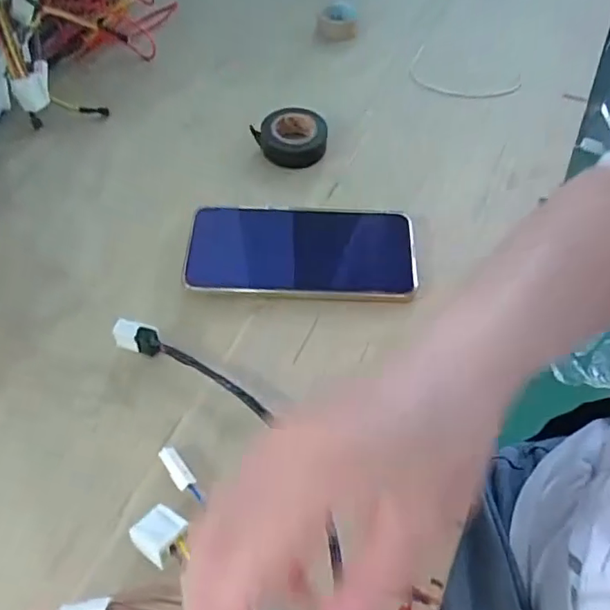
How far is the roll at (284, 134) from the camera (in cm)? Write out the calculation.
Opposite edges: (250, 129), (328, 129)
Physical size ≈ 6.6 cm
Apparent size = 328 − 250 = 78 px
Focal length ≈ 530 px
Distance from the camera = focal length × physical size ÷ apparent size = 530 × 6.6 ÷ 78 = 44.8 cm
